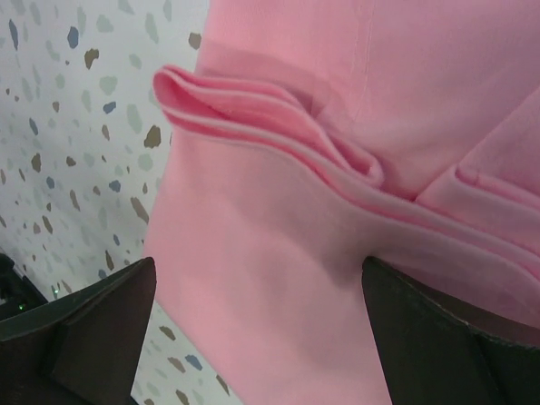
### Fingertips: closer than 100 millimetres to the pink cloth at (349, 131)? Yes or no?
yes

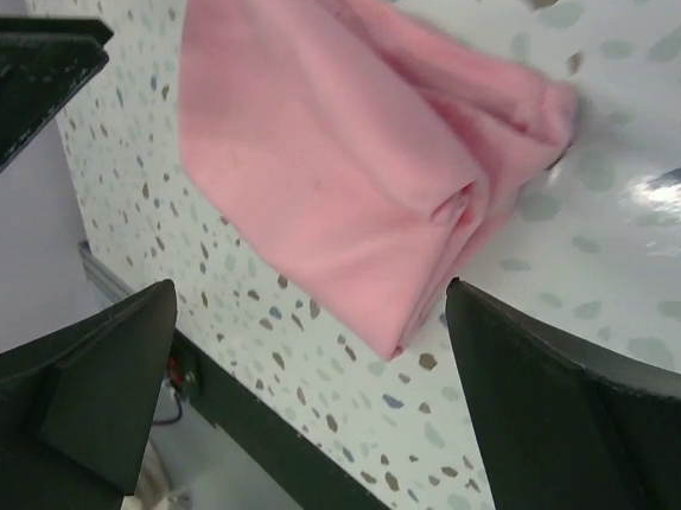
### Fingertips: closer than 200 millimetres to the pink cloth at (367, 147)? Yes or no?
yes

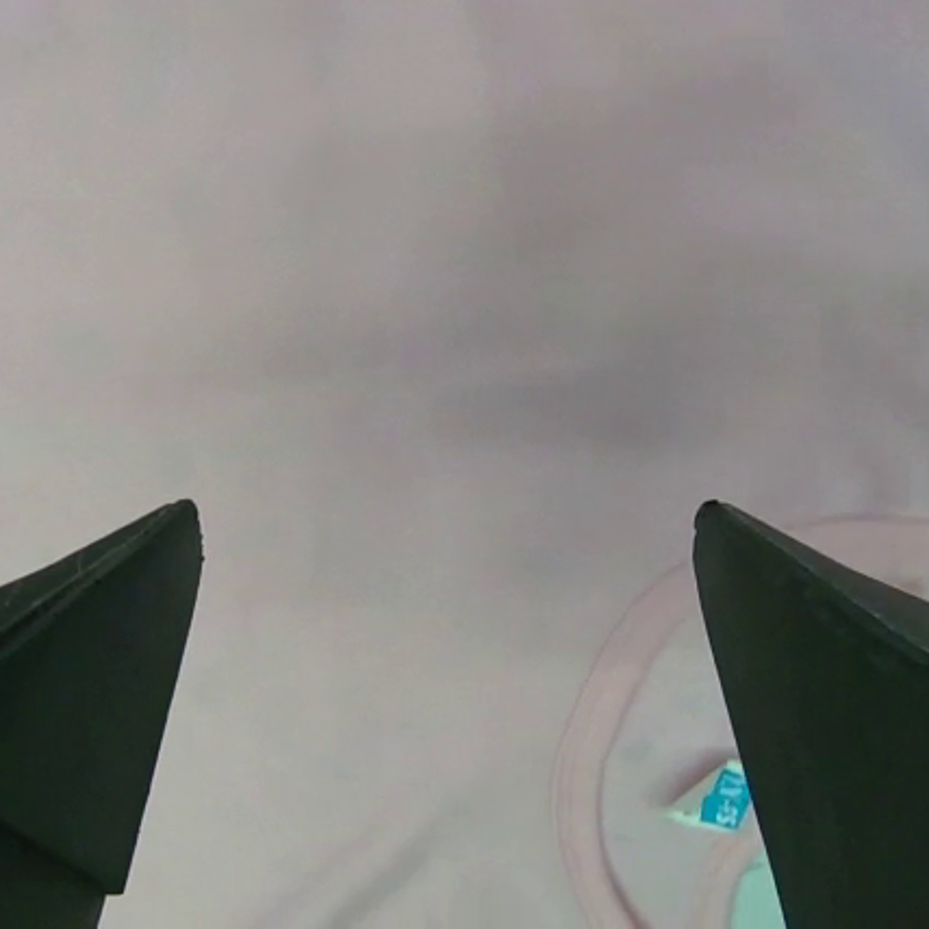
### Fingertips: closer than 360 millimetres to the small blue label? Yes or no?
yes

